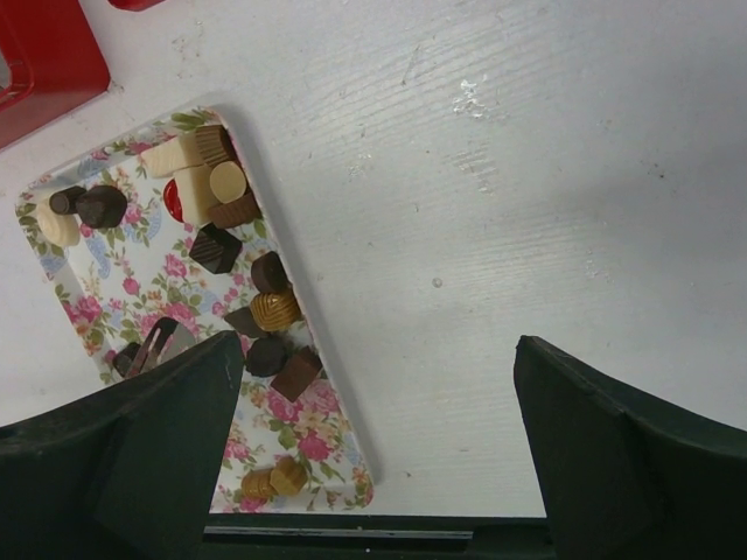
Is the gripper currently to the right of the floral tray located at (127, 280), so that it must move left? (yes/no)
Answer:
Yes
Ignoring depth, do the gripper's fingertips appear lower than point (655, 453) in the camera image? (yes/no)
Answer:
No.
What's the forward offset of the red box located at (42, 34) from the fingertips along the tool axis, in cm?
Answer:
21.3 centimetres or so.
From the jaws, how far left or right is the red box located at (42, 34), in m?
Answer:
0.196 metres to the left, roughly.
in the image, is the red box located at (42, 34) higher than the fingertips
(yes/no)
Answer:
Yes.
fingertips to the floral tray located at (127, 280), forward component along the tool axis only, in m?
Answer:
About 0.164 metres along the axis.
